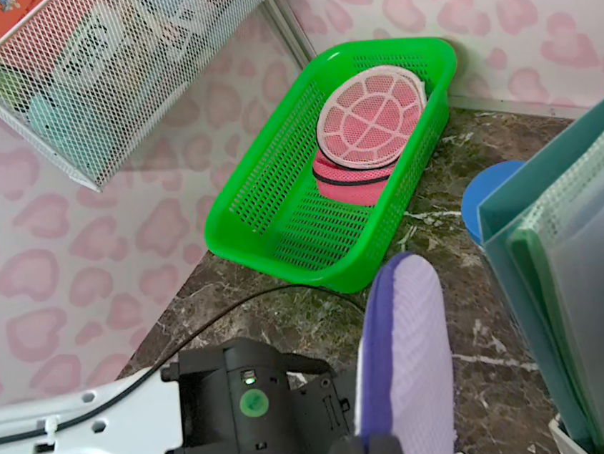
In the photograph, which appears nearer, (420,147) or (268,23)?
(420,147)

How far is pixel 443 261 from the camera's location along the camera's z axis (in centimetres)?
56.4

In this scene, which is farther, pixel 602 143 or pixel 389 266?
pixel 602 143

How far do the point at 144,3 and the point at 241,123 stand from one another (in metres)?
0.276

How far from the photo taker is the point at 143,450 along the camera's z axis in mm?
236

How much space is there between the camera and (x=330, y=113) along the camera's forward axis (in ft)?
2.386

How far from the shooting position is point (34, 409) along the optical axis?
0.240 meters

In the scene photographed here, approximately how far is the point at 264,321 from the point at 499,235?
1.647 feet

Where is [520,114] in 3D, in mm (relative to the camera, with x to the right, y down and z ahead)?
(302, -144, 621)

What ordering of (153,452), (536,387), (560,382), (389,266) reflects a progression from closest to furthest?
(389,266) < (153,452) < (560,382) < (536,387)

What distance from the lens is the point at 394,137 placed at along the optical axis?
661mm

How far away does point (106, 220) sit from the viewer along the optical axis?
73.8 centimetres

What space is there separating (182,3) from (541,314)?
58.8 centimetres

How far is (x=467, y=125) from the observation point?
65.9 centimetres

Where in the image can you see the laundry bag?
[407, 357]

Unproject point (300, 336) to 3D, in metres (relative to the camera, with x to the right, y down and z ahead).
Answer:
(0.003, 0.125, 0.615)

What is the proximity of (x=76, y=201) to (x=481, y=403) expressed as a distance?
57.5 centimetres

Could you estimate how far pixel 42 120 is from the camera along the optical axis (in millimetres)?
542
